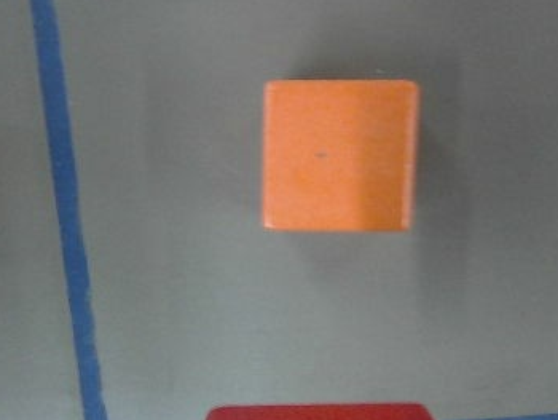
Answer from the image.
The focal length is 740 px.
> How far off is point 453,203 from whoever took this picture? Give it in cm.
The depth is 29.3 cm.
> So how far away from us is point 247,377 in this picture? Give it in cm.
Around 30.3 cm.
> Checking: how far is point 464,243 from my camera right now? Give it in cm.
That's 29.4 cm.
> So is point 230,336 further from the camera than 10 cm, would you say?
Yes
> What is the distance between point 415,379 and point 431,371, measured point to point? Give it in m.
I'd say 0.007 m.
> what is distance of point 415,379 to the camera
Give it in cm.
I'd estimate 30.0 cm.
